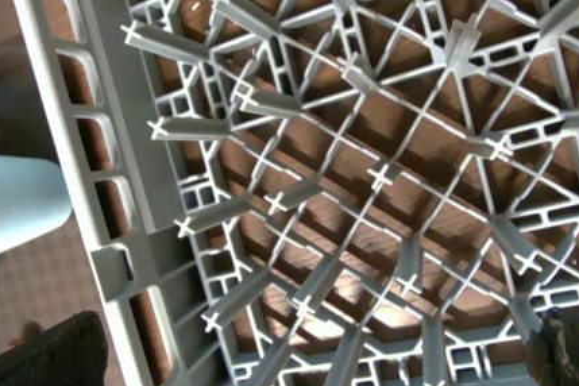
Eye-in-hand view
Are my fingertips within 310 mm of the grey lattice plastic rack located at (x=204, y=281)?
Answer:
yes
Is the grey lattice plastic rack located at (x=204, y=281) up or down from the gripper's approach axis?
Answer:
down
